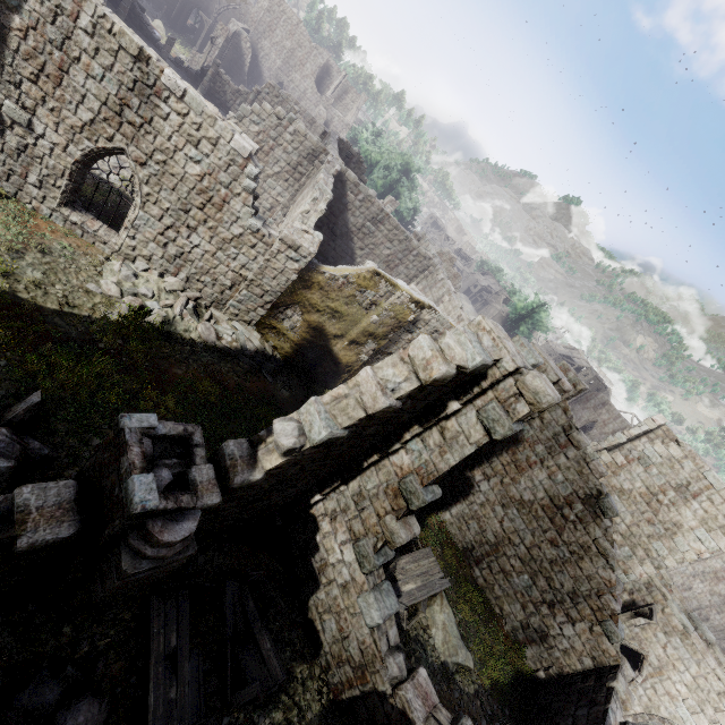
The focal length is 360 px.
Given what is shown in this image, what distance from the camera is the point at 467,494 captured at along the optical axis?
16.4 meters

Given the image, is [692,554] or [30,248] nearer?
[30,248]

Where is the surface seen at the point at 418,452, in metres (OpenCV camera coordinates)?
(1.25, 2.00, 8.06)

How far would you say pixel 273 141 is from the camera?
64.0 ft

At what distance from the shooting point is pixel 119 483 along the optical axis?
186 inches

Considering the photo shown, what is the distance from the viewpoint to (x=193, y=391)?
11797 mm

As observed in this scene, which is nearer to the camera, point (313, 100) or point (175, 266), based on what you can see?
point (175, 266)

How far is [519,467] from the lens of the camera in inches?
602

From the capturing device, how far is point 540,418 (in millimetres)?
15047

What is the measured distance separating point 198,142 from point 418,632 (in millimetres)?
16984

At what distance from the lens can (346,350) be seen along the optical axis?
52.7 ft

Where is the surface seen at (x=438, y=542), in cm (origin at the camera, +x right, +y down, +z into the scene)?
(330, 775, 1564)

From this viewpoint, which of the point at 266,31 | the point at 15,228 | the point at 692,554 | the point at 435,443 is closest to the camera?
the point at 435,443

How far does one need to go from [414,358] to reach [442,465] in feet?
9.68

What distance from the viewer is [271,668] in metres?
7.73

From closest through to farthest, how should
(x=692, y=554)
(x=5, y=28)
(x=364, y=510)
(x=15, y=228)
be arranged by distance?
(x=364, y=510) → (x=5, y=28) → (x=15, y=228) → (x=692, y=554)

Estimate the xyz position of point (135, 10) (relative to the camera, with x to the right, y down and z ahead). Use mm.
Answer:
(-18836, -29170, 30062)

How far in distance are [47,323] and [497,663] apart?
17653 millimetres

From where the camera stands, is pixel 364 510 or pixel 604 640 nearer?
pixel 364 510

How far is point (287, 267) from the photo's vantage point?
13.5 m

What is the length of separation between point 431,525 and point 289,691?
9362 mm

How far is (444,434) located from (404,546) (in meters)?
8.36

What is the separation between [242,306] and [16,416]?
8109 millimetres
